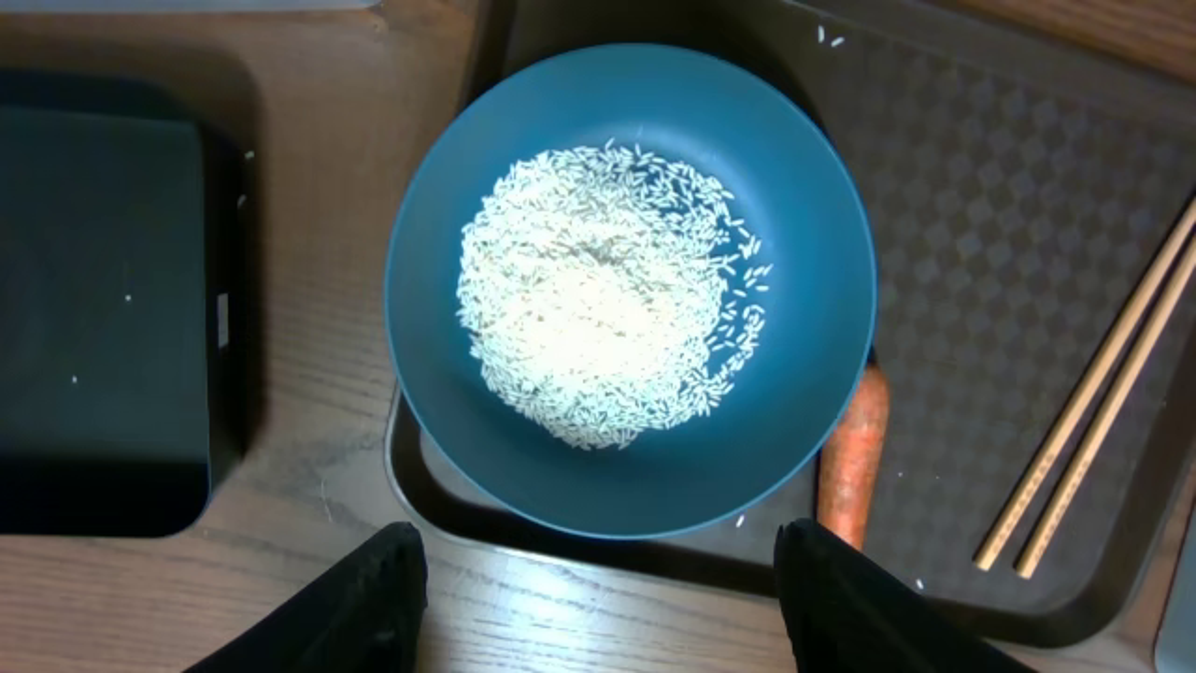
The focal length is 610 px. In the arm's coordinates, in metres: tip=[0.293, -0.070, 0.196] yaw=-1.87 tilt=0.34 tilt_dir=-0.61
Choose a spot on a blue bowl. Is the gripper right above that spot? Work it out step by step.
Blue bowl: pixel (649, 94)
Spot straight below the gripper: (556, 351)
Error right in the picture ≈ 0.040 m
Error up in the picture ≈ 0.116 m
Picture right, in the arm's axes = (cos(yaw), sin(yaw)) = (cos(-1.87), sin(-1.87)) = (-0.295, -0.956)
Picture up, in the arm's axes = (-sin(yaw), cos(yaw)) = (0.956, -0.295)
Move = error right × picture right + error up × picture up = 0.040 × (-0.295, -0.956) + 0.116 × (0.956, -0.295) = (0.099, -0.072) m
Goal = tip + move = (0.293, -0.070) + (0.099, -0.072) = (0.392, -0.142) m
Length of the move = √(0.099² + (-0.072)²) = 0.122 m
Lined up (within 0.02 m)? 0.122 ≥ 0.02, so no
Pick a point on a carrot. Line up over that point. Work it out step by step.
Carrot: pixel (849, 460)
Spot straight below the gripper: (556, 351)
Error right in the picture ≈ 0.139 m
Error up in the picture ≈ -0.051 m
Picture right, in the arm's axes = (cos(yaw), sin(yaw)) = (cos(-1.87), sin(-1.87)) = (-0.295, -0.956)
Picture up, in the arm's axes = (-sin(yaw), cos(yaw)) = (0.956, -0.295)
Move = error right × picture right + error up × picture up = 0.139 × (-0.295, -0.956) + (-0.051) × (0.956, -0.295) = (-0.090, -0.118) m
Goal = tip + move = (0.293, -0.070) + (-0.090, -0.118) = (0.203, -0.188) m
Length of the move = √((-0.090)² + (-0.118)²) = 0.148 m
Lined up before the move (within 0.02 m)? 0.148 ≥ 0.02, so no
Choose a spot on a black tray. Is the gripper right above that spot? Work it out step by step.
Black tray: pixel (1015, 143)
Spot straight below the gripper: (556, 351)
Error right in the picture ≈ 0.229 m
Error up in the picture ≈ 0.104 m
Picture right, in the arm's axes = (cos(yaw), sin(yaw)) = (cos(-1.87), sin(-1.87)) = (-0.295, -0.956)
Picture up, in the arm's axes = (-sin(yaw), cos(yaw)) = (0.956, -0.295)
Move = error right × picture right + error up × picture up = 0.229 × (-0.295, -0.956) + 0.104 × (0.956, -0.295) = (0.032, -0.250) m
Goal = tip + move = (0.293, -0.070) + (0.032, -0.250) = (0.325, -0.320) m
Length of the move = √(0.032² + (-0.250)²) = 0.252 m
Lined up (within 0.02 m)? 0.252 ≥ 0.02, so no
